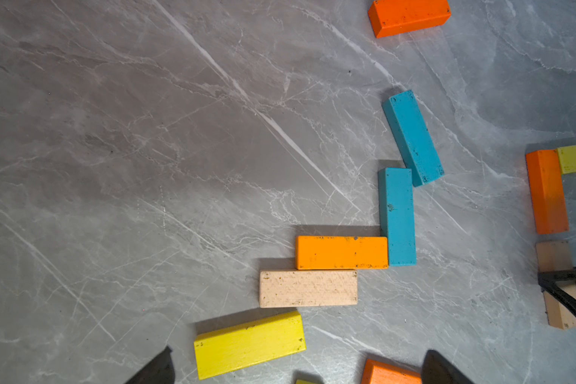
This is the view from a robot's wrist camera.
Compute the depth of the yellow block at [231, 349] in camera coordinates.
20.4 cm.
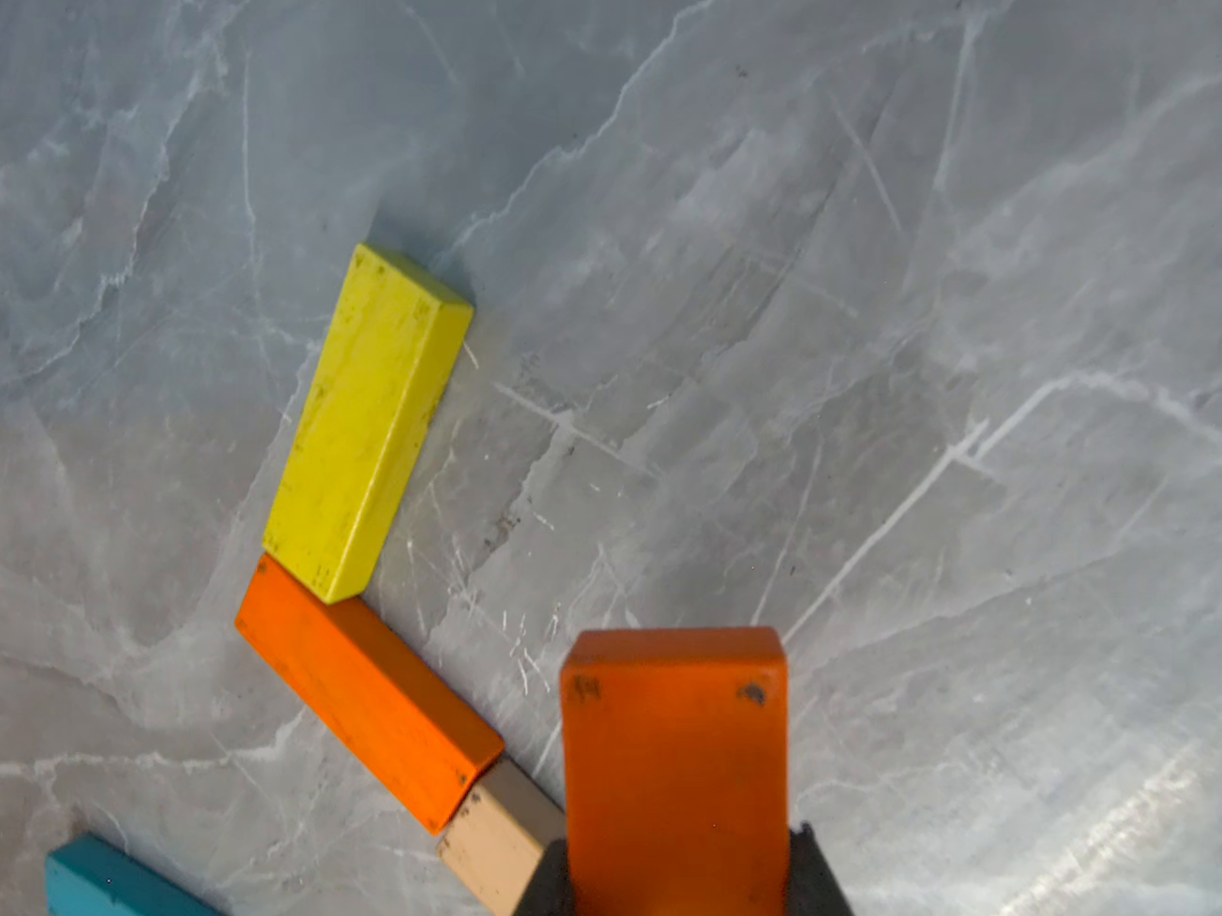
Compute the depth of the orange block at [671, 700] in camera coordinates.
8.3 cm.
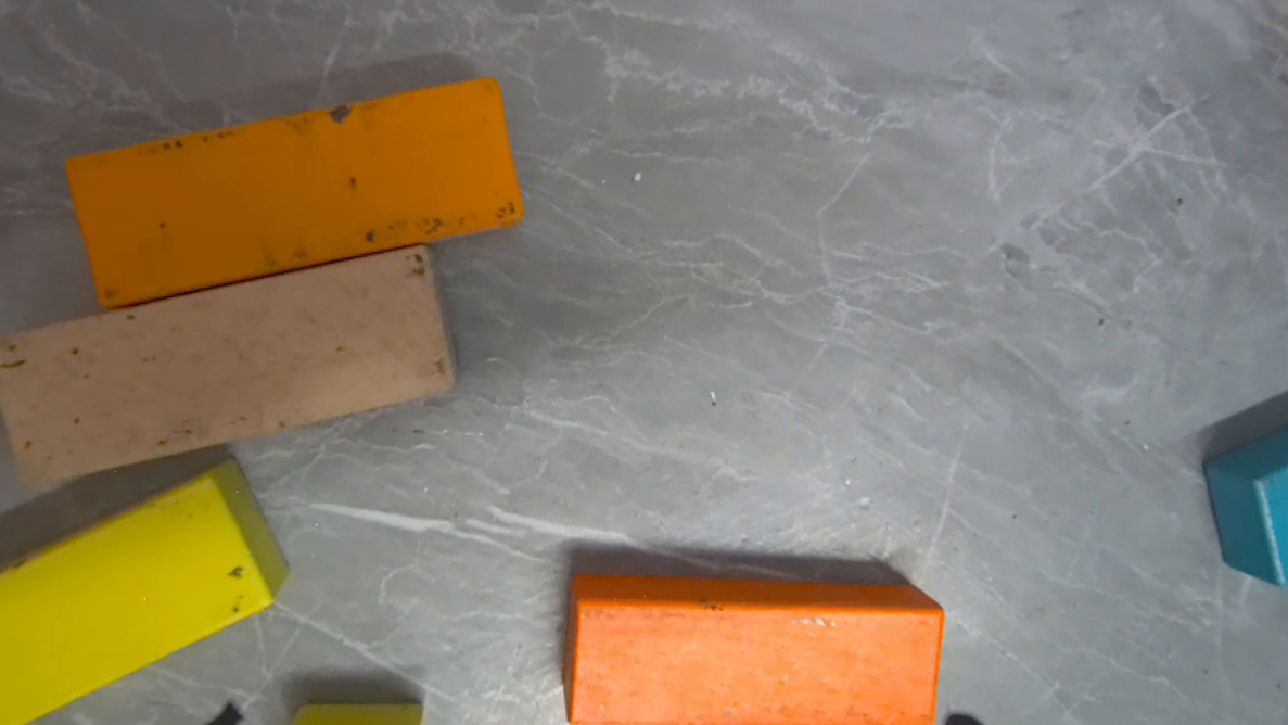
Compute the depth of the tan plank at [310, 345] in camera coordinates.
14.9 cm.
